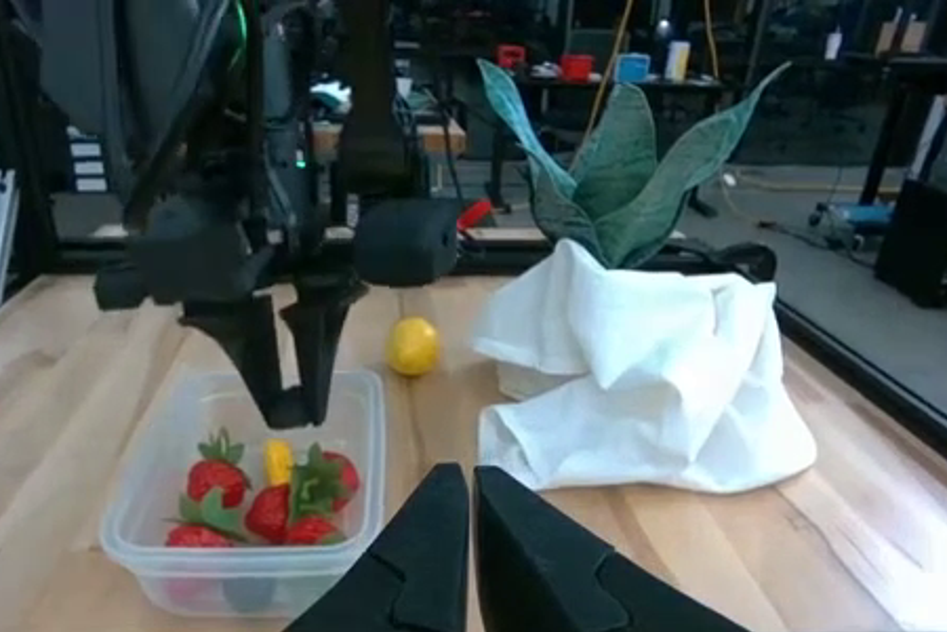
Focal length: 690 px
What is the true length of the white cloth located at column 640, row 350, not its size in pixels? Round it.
18cm
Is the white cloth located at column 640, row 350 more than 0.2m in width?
No
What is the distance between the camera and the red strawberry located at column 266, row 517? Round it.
33cm
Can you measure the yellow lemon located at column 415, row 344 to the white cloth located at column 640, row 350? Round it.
17cm
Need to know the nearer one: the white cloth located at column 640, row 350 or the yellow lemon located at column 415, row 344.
The white cloth
